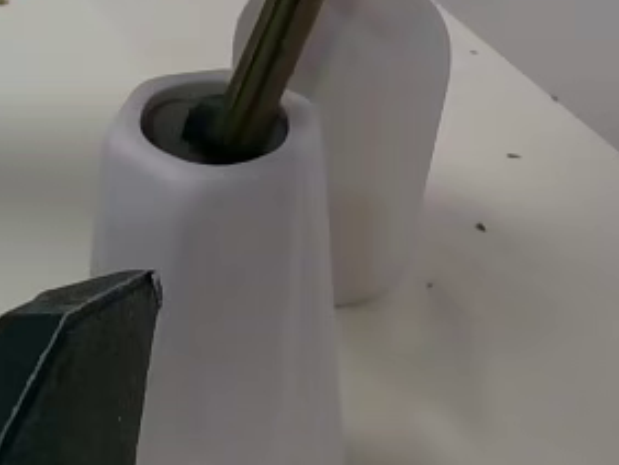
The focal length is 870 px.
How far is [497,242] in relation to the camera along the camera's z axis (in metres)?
0.372

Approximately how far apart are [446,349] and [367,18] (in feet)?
0.422

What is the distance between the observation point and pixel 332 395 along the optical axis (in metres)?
0.221

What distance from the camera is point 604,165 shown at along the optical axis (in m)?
0.425

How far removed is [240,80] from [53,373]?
0.106 meters

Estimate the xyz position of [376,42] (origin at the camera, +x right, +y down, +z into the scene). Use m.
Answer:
(0.021, -0.060, 0.270)

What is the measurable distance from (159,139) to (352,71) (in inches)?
4.24

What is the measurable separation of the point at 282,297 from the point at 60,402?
0.355ft

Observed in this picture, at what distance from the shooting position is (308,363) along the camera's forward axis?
0.202 meters

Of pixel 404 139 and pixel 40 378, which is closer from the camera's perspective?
pixel 40 378

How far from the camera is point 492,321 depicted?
33.8cm

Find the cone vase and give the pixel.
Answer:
[222,371]

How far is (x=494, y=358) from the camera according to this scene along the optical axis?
0.323 metres

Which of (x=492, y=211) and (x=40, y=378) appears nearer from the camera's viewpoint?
(x=40, y=378)

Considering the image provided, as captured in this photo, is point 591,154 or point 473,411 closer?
point 473,411

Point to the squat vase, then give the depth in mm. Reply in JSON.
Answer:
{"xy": [376, 128], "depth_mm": 282}

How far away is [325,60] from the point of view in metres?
0.270

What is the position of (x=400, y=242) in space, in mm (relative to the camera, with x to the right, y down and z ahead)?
(35, 3, 326)

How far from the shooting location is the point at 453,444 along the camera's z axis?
29.2cm
